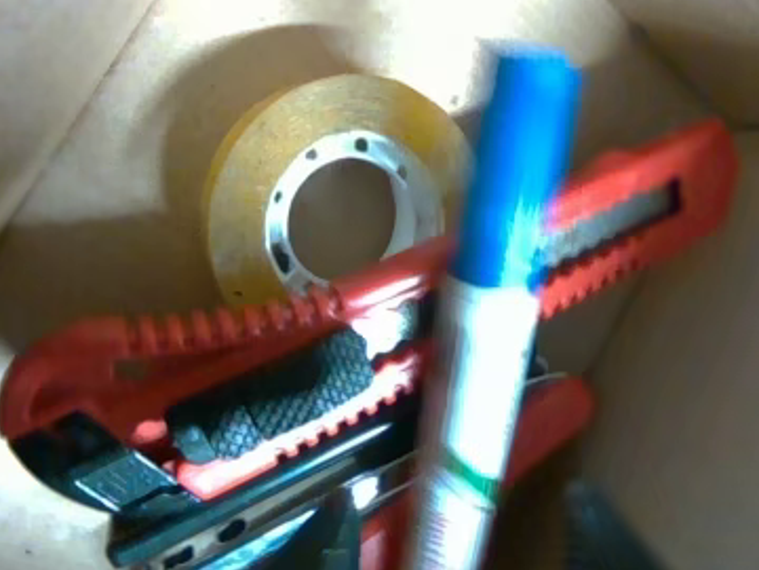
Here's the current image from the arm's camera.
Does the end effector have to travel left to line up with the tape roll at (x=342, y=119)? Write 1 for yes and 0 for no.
1

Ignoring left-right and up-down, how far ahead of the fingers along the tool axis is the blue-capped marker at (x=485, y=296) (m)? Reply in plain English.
Depth-wise, along the approach, the blue-capped marker at (x=485, y=296) lies in front of the fingers by 0.03 m.

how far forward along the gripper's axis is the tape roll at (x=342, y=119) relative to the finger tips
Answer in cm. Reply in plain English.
The approach depth from the fingertips to the tape roll at (x=342, y=119) is about 6 cm.

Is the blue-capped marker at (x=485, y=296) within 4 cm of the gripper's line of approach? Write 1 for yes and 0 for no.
1

